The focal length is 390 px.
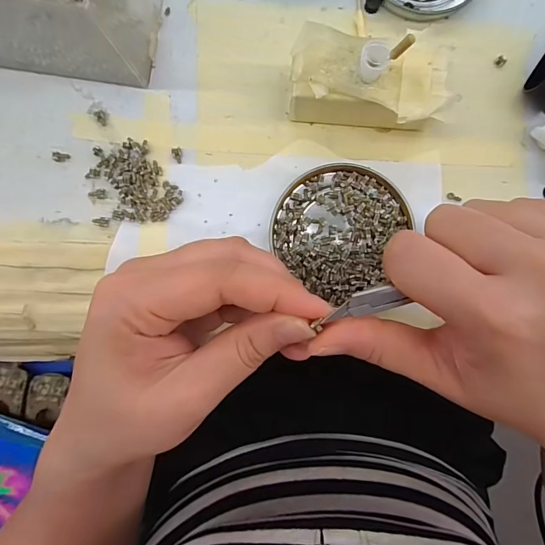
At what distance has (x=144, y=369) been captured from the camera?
0.151 meters

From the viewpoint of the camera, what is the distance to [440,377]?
5.95 inches

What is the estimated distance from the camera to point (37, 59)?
0.707 feet

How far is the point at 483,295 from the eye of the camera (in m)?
0.122

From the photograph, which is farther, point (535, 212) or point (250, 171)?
point (250, 171)

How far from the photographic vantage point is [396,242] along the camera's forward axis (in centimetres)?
14.2

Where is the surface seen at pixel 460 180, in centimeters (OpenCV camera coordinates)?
(11.2, -5.5, 21.6)

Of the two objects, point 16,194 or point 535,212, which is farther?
point 16,194

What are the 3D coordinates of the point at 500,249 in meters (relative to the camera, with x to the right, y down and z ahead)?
(0.081, -0.008, 0.129)

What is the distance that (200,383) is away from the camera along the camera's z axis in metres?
0.152

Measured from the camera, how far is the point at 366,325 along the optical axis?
0.149 meters

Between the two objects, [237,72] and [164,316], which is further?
[237,72]

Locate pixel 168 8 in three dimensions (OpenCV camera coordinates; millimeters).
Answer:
(-60, -156, 224)

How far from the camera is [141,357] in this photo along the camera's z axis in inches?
5.89

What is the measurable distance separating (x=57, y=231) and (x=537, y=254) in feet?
0.763

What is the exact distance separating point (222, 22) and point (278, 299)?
18.1cm

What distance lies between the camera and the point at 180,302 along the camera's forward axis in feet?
0.465

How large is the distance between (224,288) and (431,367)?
0.087 m

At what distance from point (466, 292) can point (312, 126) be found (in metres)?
0.138

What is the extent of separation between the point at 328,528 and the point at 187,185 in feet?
0.664

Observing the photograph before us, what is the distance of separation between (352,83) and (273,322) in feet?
0.414
